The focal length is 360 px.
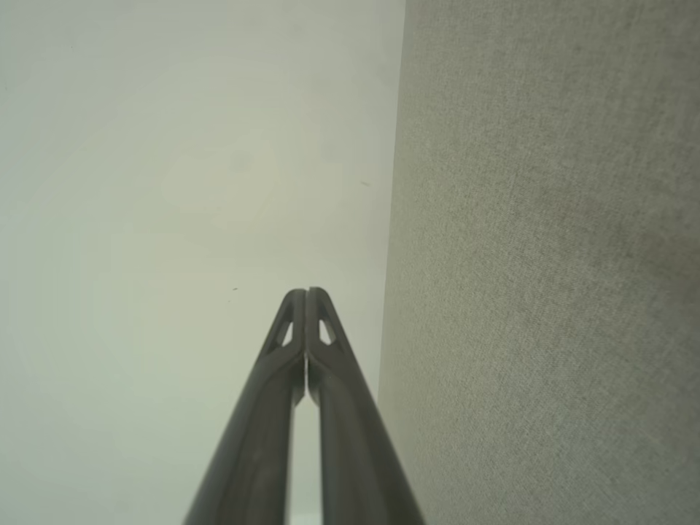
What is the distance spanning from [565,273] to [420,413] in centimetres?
23.3

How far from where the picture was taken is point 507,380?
203 millimetres

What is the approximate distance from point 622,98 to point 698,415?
0.110 m

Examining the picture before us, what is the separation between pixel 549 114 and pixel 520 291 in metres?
0.084

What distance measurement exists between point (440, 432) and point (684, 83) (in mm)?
268

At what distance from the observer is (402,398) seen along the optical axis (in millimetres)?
400

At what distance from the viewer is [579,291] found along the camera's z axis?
0.156m

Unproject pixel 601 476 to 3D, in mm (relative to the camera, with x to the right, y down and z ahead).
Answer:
(105, 89, 146)

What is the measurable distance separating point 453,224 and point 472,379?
0.364 feet

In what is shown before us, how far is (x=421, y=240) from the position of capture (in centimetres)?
33.9

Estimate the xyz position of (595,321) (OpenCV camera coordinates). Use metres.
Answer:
(0.098, 0.024, 0.149)

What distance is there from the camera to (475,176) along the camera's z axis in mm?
238

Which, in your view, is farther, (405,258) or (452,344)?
(405,258)

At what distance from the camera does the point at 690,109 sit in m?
0.114

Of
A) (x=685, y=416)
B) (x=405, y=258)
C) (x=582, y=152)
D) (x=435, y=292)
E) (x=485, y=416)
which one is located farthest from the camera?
(x=405, y=258)

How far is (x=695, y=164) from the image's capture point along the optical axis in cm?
11.3

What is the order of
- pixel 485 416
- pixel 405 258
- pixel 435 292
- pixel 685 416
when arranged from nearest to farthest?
pixel 685 416 → pixel 485 416 → pixel 435 292 → pixel 405 258

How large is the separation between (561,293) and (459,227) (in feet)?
0.345

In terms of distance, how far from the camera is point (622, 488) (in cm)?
13.7

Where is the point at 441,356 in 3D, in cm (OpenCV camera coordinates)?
(7.4, 7.7, 29.3)

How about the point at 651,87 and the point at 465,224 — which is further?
the point at 465,224

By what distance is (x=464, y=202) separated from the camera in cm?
25.5

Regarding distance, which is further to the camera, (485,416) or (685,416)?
(485,416)
